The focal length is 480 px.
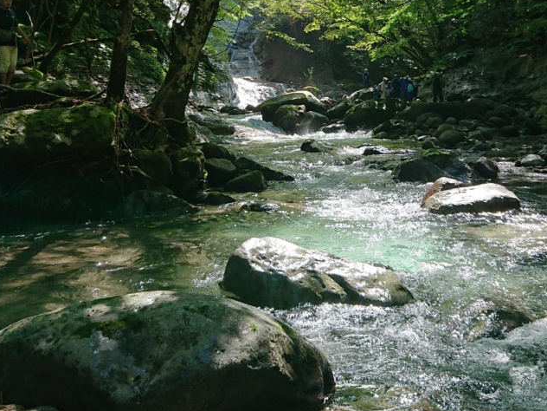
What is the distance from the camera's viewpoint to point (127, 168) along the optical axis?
26.3ft

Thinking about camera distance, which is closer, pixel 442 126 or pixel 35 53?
pixel 35 53

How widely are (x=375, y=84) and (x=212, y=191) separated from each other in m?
31.9

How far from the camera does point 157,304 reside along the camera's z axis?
307 cm

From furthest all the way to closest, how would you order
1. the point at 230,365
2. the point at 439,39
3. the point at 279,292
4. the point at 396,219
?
the point at 439,39 > the point at 396,219 > the point at 279,292 > the point at 230,365

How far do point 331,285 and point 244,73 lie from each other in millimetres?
39108

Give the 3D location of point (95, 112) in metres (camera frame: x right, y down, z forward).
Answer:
(-2.76, -1.45, 7.55)

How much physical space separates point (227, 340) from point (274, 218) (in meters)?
5.10

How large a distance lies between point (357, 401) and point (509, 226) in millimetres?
5162

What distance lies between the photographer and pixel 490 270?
5.36m

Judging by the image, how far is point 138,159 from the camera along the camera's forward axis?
8295 mm

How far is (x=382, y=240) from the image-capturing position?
21.7 feet

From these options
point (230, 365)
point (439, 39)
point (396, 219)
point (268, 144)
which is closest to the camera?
point (230, 365)

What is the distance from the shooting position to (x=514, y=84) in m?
21.7

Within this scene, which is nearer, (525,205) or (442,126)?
(525,205)

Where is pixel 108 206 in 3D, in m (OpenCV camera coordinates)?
(-2.68, 0.02, 7.90)

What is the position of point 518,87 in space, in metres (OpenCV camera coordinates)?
(10.87, -5.25, 21.31)

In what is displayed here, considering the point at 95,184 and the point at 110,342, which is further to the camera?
the point at 95,184

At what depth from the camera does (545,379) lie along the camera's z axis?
3.25 m

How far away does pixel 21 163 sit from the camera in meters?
7.19

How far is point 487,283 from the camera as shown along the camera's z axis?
502 cm

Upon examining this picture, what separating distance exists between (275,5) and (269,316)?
71.2 feet

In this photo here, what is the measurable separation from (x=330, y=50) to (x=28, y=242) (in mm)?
38600
